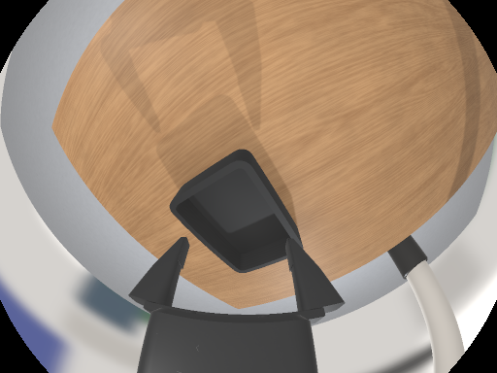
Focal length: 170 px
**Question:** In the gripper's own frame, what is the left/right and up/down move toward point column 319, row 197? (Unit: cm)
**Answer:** Right by 8.5 centimeters and up by 0.7 centimeters.

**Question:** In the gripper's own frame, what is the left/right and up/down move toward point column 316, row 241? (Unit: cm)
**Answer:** Right by 9.9 centimeters and down by 6.1 centimeters.

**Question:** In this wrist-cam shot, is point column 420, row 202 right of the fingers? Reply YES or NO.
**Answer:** YES.

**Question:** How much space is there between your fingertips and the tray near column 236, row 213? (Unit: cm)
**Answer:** About 5.1 centimeters.

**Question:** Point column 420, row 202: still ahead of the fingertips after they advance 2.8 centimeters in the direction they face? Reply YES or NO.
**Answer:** YES.

